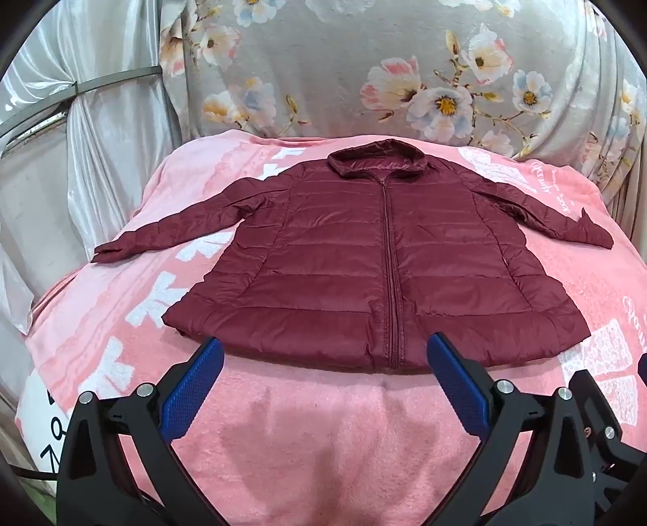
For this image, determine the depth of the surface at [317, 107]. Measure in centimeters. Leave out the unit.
65.1
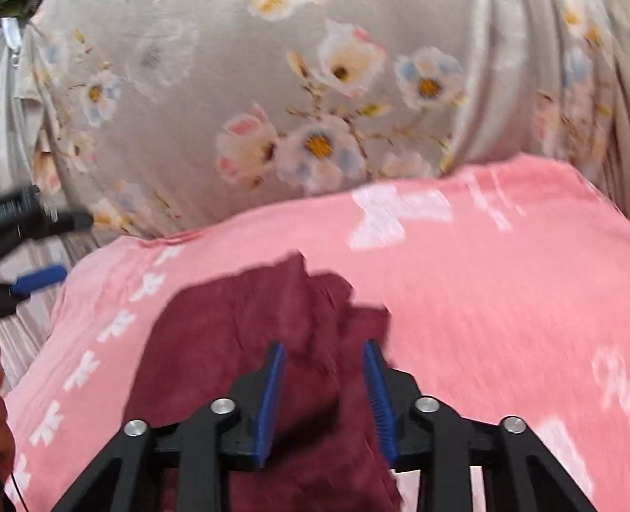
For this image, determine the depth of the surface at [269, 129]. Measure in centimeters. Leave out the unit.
65.1
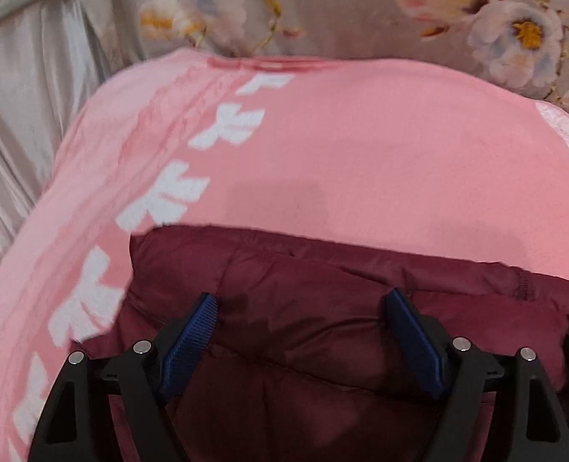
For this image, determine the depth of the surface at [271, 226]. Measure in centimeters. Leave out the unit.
22.2
